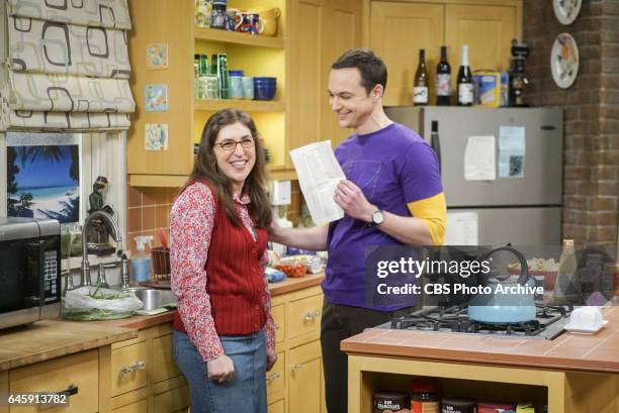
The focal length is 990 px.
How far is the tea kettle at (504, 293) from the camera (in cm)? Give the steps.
Edge pixels: (501, 246), (501, 324)
Actual size ≈ 22.2 cm
Size in the image = 324 - 246 = 78 px
Distance = focal length * actual size / size in the image = 990 * 22.2 / 78 = 281.8 cm
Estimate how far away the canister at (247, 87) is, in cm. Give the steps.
Edge pixels: (247, 76), (249, 99)
Actual size ≈ 10.5 cm
Size in the image = sqrt((249 - 247)^2 + (99 - 76)^2) = 23 px
Distance = focal length * actual size / size in the image = 990 * 10.5 / 23 = 452.0 cm
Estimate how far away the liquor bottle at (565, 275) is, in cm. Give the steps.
Edge pixels: (573, 239), (561, 302)
Actual size ≈ 19.1 cm
Size in the image = sqrt((573 - 561)^2 + (302 - 239)^2) = 64 px
Distance = focal length * actual size / size in the image = 990 * 19.1 / 64 = 295.5 cm
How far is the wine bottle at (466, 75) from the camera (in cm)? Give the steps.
Edge pixels: (465, 44), (465, 106)
Actual size ≈ 33.9 cm
Size in the image = 106 - 44 = 62 px
Distance = focal length * actual size / size in the image = 990 * 33.9 / 62 = 541.3 cm
